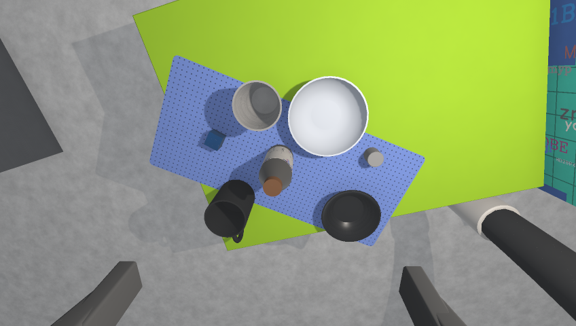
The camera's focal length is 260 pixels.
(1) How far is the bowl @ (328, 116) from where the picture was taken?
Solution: ~0.526 m.
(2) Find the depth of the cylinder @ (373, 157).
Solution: ~0.517 m.
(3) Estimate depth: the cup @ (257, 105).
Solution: ~0.526 m.
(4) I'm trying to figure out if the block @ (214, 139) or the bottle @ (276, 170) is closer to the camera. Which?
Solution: The bottle.
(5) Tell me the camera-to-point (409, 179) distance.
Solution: ~0.566 m.
